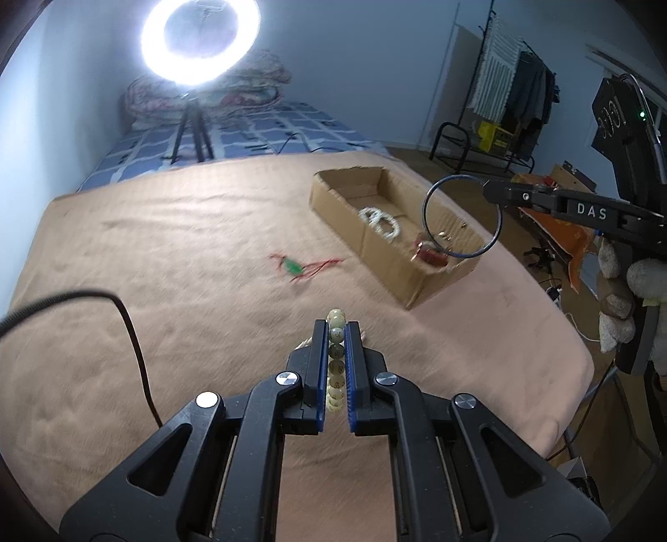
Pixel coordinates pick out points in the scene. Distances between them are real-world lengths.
[request] Work out how far pixel 269,267 is from pixel 230,70. A rough figure will do.
[reply] 0.98 metres
[request] Work out how far pixel 506,183 is from pixel 319,484. A rough figure will do.
[reply] 0.28 metres
[request] Work out how far pixel 533,286 is from pixel 452,281. A rough figure will do.
[reply] 0.23 metres
[request] I'd like the distance from the camera to pixel 452,281. A rough figure will do.
[reply] 0.35 metres
[request] i need the depth for pixel 230,70
A rough figure will do.
[reply] 0.77 metres
[request] What's the camera depth reading for pixel 293,51? A rough figure will do.
[reply] 1.17 metres
[request] In this picture, how far from the camera is pixel 319,484? A rough figure will do.
[reply] 0.15 metres
